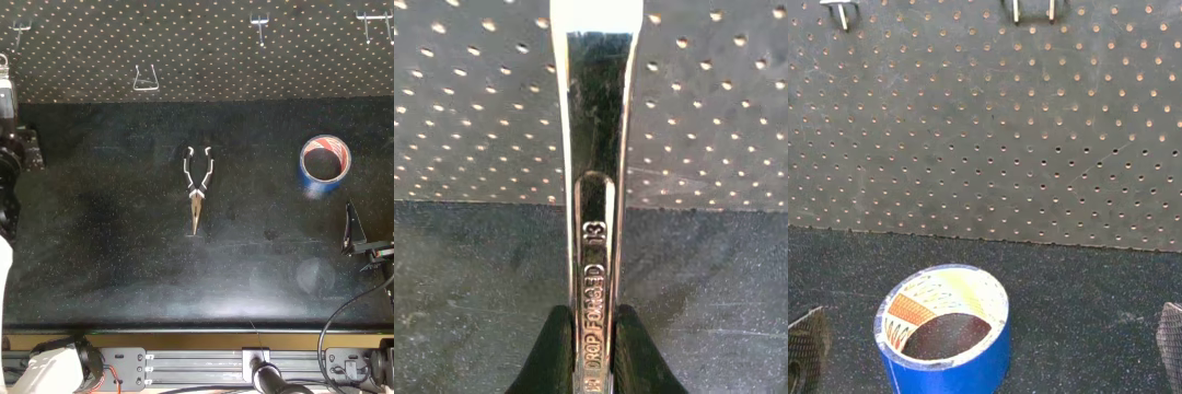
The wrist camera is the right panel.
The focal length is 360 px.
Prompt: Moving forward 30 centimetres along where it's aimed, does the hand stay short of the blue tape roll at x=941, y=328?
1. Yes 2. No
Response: 2

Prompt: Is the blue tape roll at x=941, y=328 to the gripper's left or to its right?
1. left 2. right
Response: 1

